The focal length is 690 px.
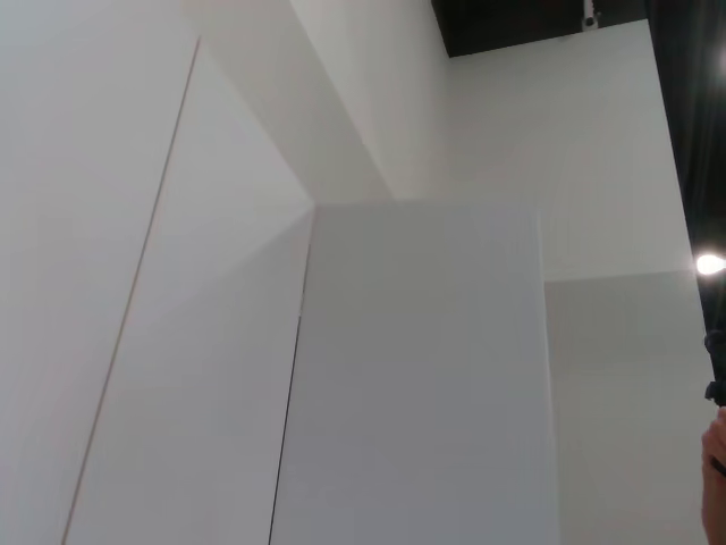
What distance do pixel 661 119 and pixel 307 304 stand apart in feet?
5.388

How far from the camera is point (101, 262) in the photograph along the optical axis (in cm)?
68.5

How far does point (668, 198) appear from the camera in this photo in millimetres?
2096

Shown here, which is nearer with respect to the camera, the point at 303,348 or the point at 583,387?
the point at 303,348

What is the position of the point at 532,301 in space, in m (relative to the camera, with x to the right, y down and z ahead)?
(0.269, 0.039, 1.052)

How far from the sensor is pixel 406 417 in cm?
99.6

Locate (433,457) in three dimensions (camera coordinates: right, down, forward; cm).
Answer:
(10.8, 25.1, 95.9)

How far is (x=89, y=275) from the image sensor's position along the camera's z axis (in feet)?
2.182

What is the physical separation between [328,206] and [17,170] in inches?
26.30

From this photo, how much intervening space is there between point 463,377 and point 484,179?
56.11 inches

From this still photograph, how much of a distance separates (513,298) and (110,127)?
629 millimetres

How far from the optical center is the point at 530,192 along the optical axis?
7.367 ft

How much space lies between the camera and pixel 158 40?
2.687ft

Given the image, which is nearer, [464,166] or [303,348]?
[303,348]

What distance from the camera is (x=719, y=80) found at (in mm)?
3617

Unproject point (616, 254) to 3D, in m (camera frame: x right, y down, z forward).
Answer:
(0.768, -0.061, 2.047)

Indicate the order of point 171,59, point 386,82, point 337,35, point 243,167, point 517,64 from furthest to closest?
1. point 517,64
2. point 386,82
3. point 337,35
4. point 243,167
5. point 171,59

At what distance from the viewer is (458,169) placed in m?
2.377

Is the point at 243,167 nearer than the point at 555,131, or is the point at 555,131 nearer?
the point at 243,167

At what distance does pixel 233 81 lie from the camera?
101.9 cm

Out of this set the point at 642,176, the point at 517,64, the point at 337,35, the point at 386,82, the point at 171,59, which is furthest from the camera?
the point at 517,64

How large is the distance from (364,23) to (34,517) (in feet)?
4.690

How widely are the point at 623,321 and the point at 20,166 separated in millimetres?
1705
